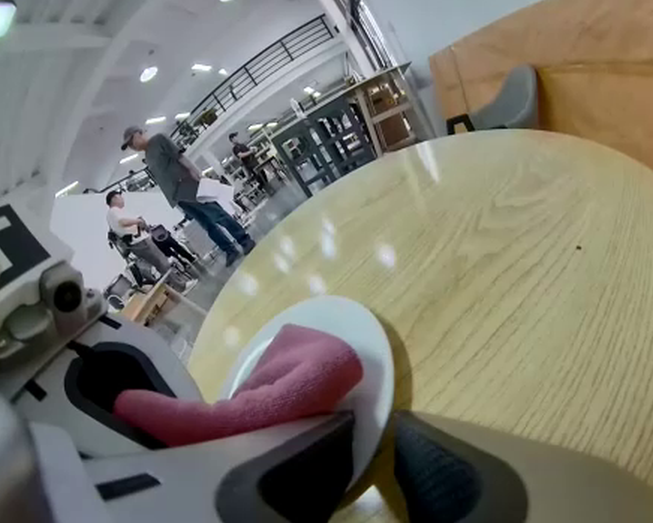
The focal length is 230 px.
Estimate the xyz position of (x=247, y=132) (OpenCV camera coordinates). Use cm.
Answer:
(-163.7, -261.0, 437.3)

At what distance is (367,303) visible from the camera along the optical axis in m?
0.164

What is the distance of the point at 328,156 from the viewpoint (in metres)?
2.448

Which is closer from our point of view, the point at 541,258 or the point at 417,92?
the point at 541,258

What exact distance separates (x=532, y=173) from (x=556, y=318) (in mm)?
174

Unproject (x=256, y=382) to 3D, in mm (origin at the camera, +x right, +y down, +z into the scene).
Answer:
(-39, 62, 108)

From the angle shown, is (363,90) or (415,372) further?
(363,90)

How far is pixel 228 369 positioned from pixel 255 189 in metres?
4.566

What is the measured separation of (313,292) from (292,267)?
8.0 centimetres

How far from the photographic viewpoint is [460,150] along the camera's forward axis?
0.283m

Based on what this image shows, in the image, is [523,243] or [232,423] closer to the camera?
[232,423]

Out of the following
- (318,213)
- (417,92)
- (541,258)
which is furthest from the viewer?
(417,92)

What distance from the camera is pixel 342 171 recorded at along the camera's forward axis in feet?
8.271

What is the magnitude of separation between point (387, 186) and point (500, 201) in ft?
0.576

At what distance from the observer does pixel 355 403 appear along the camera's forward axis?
0.113 meters

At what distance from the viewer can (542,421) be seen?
0.050m

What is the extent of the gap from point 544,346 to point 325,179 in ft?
8.980

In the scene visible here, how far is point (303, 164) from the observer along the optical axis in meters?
2.569

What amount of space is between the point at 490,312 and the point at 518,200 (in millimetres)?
122

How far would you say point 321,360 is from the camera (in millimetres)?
101

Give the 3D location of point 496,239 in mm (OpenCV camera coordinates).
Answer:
(122, -21, 136)

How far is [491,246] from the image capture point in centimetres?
13.3

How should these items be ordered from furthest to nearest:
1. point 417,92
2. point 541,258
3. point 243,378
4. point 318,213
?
point 417,92 > point 318,213 > point 243,378 > point 541,258
